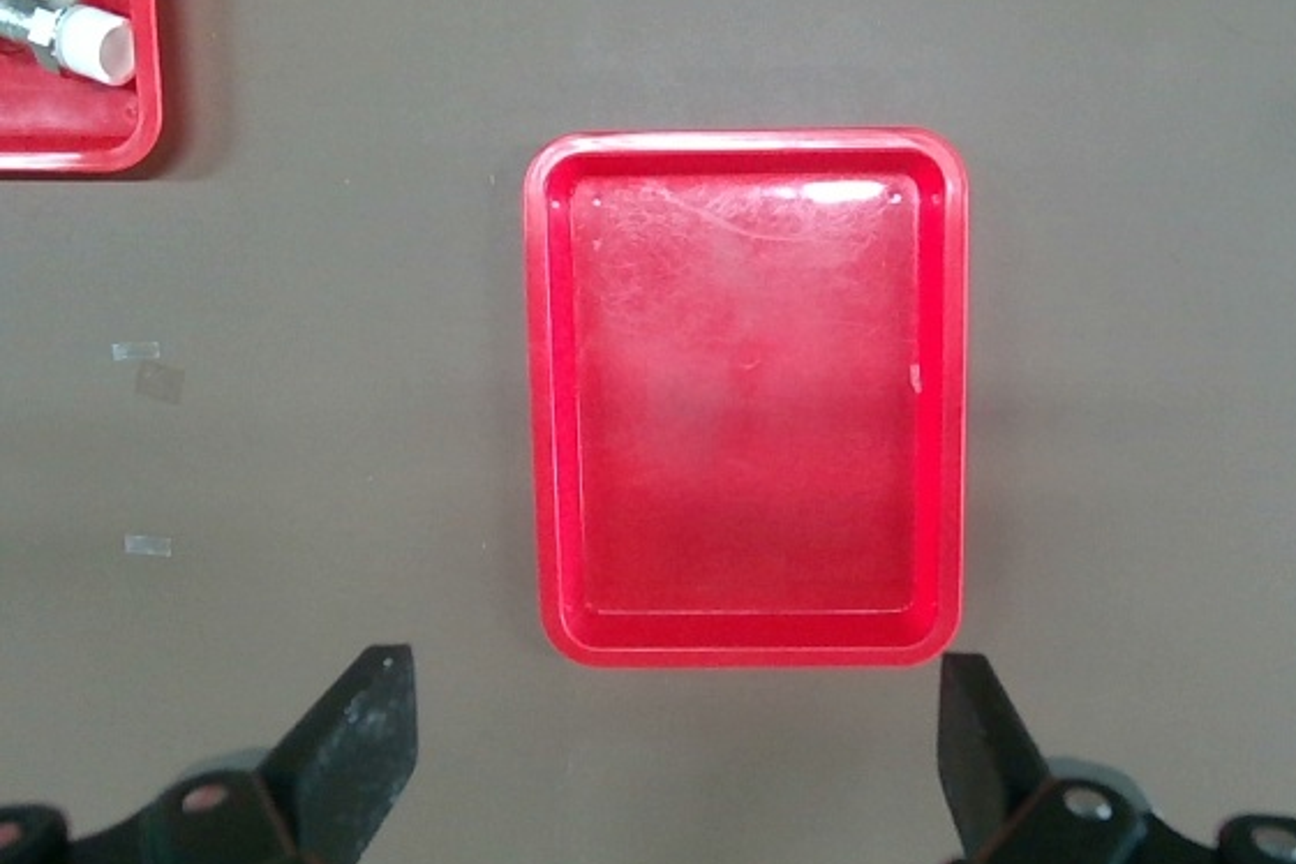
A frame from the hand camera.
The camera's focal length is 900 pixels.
1. Do you know how wide the plain red plastic rectangular tray @ column 555, row 414 is? No need to be exact. Write numbers in words.
Twenty-seven centimetres.
2. distance from camera to the plain red plastic rectangular tray @ column 555, row 414? No need to be exact. Write numbers in words.
Fifty-six centimetres.
